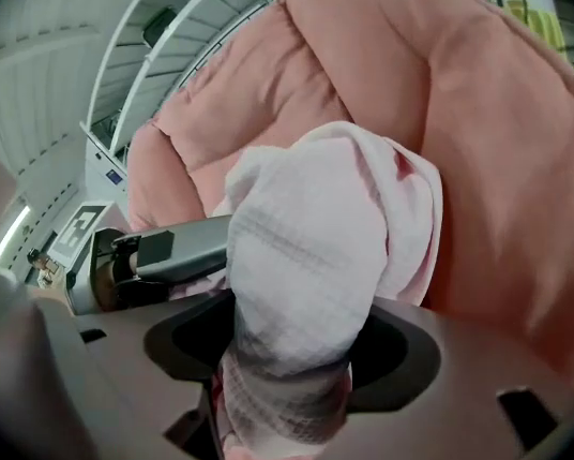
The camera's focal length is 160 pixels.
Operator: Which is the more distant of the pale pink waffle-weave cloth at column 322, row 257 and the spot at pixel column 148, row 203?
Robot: Ranking the pale pink waffle-weave cloth at column 322, row 257 and the spot at pixel column 148, row 203 by depth, the farther comes out as the spot at pixel column 148, row 203.
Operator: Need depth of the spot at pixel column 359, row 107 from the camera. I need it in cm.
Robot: The depth of the spot at pixel column 359, row 107 is 14.5 centimetres.
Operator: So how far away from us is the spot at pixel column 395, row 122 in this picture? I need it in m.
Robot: The z-distance from the camera to the spot at pixel column 395, row 122 is 0.116 metres.
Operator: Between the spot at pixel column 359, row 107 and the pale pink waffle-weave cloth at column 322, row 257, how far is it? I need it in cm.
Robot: The estimated distance from the spot at pixel column 359, row 107 to the pale pink waffle-weave cloth at column 322, row 257 is 18.5 centimetres.
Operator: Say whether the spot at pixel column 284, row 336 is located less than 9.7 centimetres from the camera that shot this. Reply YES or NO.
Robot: YES
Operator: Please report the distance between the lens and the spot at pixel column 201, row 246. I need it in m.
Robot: Along the camera's viewing axis, the spot at pixel column 201, row 246 is 0.081 metres out.
